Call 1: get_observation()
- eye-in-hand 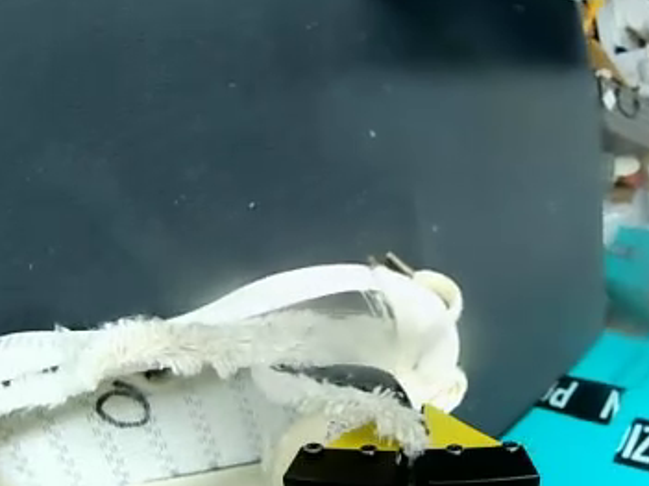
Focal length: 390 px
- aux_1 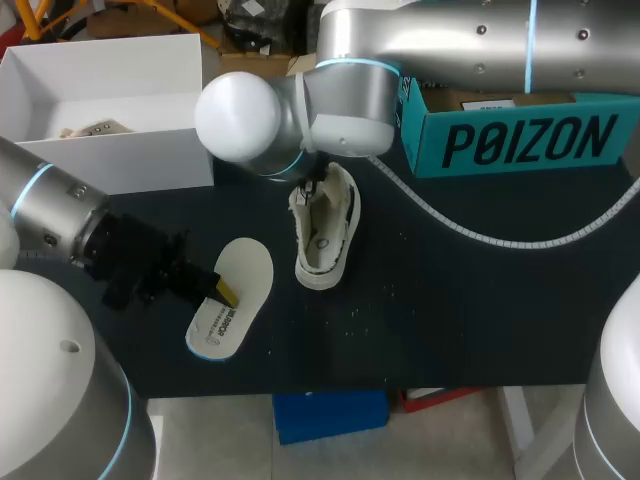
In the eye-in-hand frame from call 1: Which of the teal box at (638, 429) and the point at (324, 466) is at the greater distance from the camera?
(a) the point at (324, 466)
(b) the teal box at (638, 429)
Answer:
b
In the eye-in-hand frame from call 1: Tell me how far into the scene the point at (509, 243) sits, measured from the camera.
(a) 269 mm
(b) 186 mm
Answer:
a
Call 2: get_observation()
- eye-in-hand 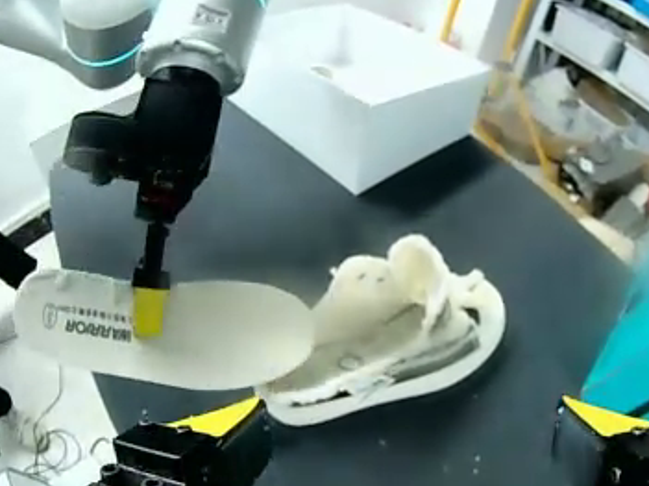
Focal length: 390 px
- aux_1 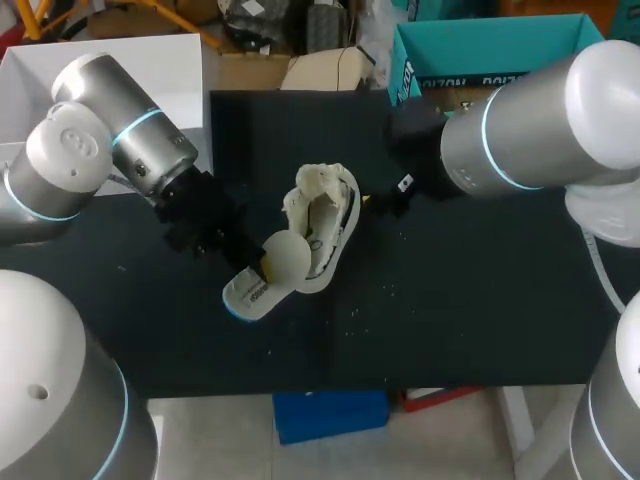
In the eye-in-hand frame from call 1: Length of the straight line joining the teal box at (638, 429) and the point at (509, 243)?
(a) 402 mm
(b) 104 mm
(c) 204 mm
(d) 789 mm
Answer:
c
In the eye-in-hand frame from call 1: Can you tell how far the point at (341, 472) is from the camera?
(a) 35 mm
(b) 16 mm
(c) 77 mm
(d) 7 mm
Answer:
c
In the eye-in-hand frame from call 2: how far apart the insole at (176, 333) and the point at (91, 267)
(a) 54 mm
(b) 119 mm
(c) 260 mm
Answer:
c
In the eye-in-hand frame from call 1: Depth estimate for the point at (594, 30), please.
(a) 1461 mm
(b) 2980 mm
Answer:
a
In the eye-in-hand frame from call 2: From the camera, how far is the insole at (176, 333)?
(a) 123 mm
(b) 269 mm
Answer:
b
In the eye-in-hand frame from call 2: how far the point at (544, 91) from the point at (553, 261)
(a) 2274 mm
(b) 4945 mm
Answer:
a
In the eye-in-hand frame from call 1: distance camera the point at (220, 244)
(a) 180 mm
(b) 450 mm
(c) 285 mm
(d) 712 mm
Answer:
a
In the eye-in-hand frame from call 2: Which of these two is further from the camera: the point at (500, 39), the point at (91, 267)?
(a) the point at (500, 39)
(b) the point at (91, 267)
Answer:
a
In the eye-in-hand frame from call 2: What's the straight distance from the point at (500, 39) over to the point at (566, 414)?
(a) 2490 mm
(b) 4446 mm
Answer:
a
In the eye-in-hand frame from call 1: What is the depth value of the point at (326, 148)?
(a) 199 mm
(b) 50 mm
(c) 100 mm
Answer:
a
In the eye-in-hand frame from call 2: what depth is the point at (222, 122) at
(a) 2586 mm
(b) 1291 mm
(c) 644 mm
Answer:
c
